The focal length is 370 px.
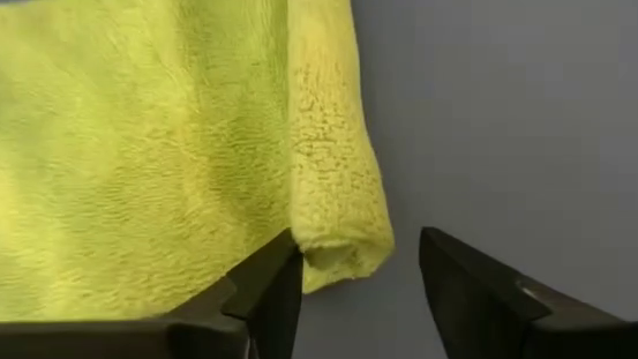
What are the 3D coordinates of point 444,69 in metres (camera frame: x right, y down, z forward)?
(0.058, -0.051, 0.172)

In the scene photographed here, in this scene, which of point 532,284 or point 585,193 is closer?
point 532,284

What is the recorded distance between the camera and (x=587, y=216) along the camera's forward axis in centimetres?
15.2

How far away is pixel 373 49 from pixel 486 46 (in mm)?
54

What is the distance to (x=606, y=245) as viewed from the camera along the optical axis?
14.8 cm

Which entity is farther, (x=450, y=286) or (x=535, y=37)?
(x=535, y=37)

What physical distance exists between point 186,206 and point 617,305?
169 mm

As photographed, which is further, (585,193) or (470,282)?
(585,193)

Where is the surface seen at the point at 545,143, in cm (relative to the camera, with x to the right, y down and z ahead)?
(10.0, -1.6, 16.1)

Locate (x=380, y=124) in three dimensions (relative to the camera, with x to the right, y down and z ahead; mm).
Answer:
(27, -25, 166)

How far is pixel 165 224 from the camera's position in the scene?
14.1cm

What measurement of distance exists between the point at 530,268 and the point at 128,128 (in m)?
0.170

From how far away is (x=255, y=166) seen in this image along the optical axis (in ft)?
0.472

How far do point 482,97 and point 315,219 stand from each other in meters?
0.113

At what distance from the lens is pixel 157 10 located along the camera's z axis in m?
0.160

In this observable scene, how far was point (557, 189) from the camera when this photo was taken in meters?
0.156

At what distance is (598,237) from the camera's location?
14.9cm

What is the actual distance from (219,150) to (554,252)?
14.0 cm

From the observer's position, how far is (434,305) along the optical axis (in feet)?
0.308

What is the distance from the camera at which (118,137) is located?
150 millimetres

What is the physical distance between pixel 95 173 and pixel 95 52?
59 millimetres
